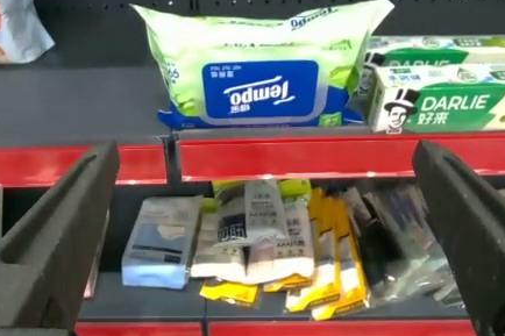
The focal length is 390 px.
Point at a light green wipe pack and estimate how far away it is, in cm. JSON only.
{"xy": [257, 72], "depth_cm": 31.5}
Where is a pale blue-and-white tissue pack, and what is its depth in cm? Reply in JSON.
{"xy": [159, 243], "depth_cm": 72.3}
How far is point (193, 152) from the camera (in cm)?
36.4
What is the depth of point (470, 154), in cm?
36.2
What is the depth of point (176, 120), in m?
0.368
